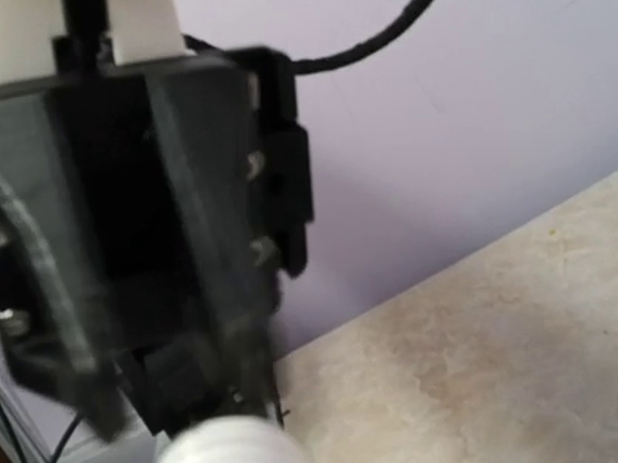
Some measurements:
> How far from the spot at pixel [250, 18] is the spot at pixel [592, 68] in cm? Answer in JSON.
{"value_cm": 37.8}
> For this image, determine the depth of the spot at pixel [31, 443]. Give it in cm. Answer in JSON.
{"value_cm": 79.2}
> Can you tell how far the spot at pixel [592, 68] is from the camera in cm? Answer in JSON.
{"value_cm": 80.0}
